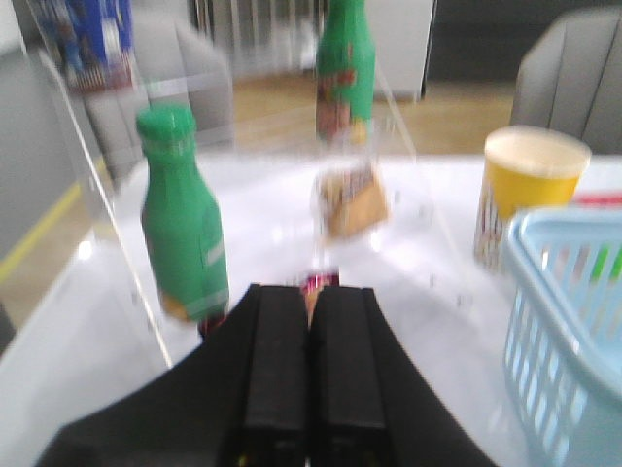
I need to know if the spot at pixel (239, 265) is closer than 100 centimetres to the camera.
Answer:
yes
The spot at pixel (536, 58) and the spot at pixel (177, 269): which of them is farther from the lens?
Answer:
the spot at pixel (536, 58)
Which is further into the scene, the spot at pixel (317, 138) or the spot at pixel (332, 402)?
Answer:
the spot at pixel (317, 138)
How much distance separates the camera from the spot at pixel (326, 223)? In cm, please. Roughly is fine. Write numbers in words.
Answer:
fifty-three centimetres
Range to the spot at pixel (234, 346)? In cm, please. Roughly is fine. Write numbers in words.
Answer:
nine centimetres
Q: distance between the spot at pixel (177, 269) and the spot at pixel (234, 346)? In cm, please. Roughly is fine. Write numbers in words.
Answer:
thirty-three centimetres
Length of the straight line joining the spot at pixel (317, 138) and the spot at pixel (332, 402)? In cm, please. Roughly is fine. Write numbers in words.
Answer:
fifty centimetres
